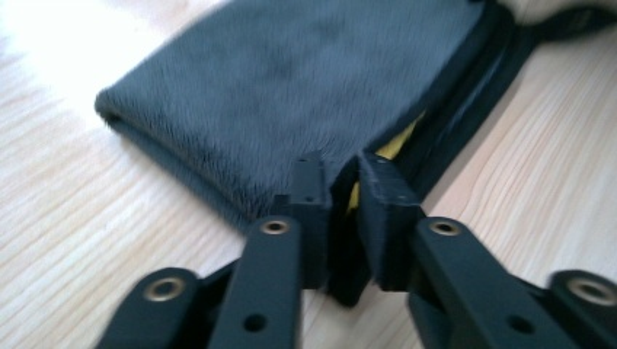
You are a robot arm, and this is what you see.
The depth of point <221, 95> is 14.4cm.
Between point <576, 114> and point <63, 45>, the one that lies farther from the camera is point <63, 45>.
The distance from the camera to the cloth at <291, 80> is 15.2cm.
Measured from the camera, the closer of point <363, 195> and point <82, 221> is point <363, 195>.
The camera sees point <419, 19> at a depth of 17.0cm.
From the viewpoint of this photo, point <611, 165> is 13.0cm away.
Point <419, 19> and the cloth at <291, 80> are 8.1cm apart.
